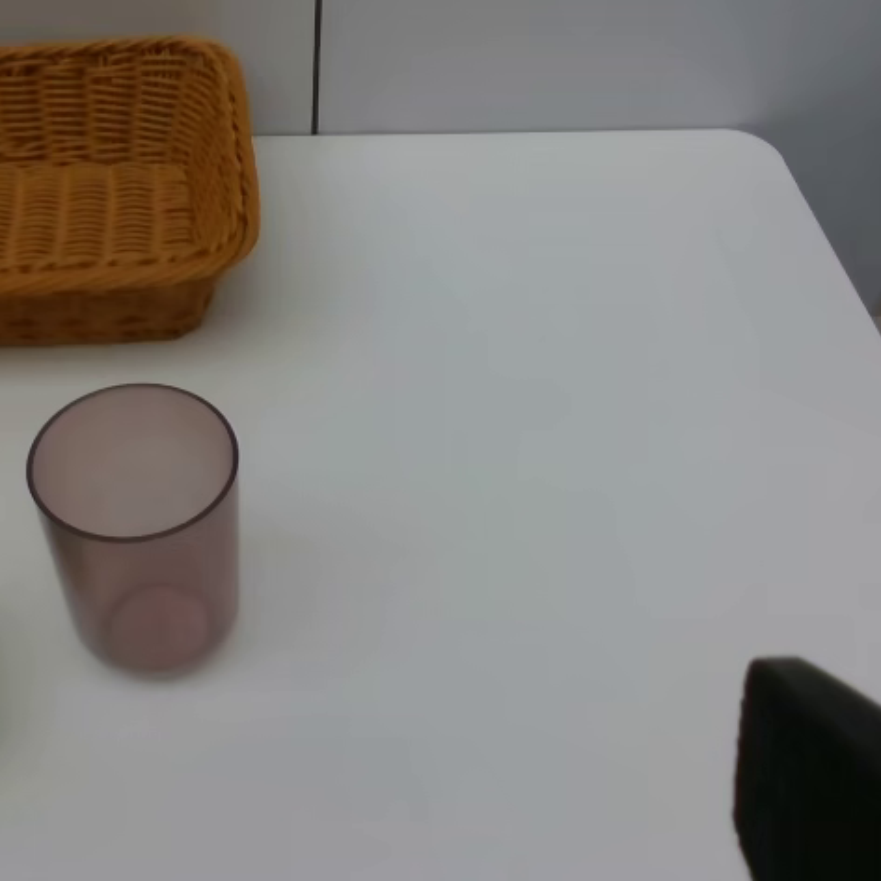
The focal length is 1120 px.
Question: If one arm comes in from the left edge of the photo and another from the right, which arm is nearer to the translucent purple cup, left or right? Answer in JSON.
Answer: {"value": "left"}

Question: Measuring sideways from the translucent purple cup, which edge of the frame, left or right, could a ruler reach in the shortest distance? Answer in JSON.
Answer: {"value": "left"}

